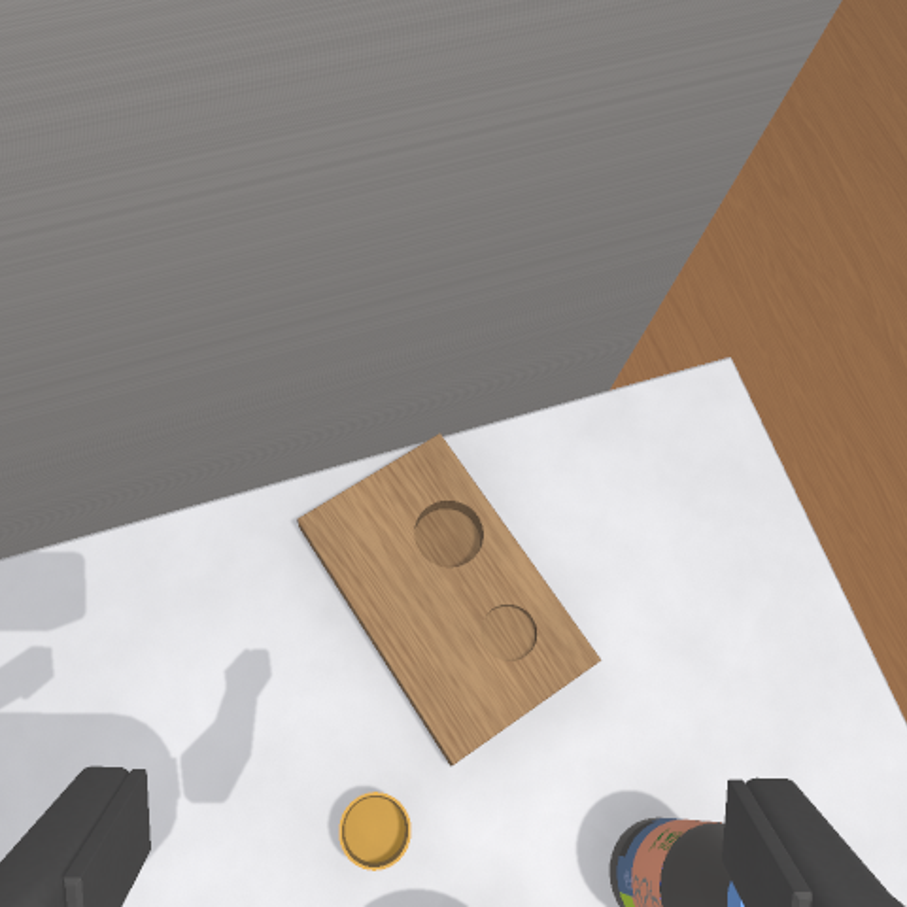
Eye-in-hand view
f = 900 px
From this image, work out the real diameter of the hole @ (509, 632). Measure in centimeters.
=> 3
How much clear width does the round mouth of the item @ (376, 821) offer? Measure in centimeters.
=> 3
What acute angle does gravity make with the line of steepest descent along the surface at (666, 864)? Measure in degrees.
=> 1
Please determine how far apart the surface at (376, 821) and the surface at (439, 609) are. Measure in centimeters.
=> 11
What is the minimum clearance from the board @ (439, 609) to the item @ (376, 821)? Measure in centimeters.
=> 3
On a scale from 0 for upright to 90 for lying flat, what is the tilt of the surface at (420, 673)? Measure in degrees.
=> 90
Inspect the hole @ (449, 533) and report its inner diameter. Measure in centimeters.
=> 4
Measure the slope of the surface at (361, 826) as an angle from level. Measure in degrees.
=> 0
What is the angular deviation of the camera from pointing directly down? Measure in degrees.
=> 21
